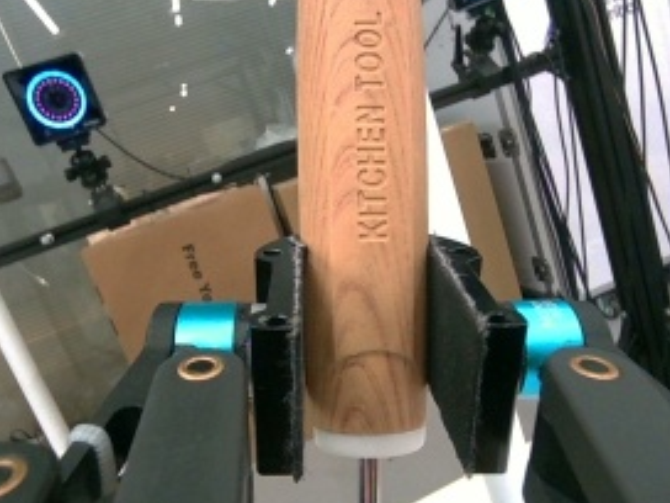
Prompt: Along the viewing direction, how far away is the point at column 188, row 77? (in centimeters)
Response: 234.6 centimeters

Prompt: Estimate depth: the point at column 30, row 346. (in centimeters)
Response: 236.4 centimeters

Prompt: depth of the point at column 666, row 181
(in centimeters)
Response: 212.6 centimeters

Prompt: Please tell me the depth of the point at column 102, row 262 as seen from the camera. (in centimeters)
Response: 171.4 centimeters

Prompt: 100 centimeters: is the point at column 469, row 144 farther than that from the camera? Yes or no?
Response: yes

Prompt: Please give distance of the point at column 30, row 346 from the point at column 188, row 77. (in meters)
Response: 1.417 meters

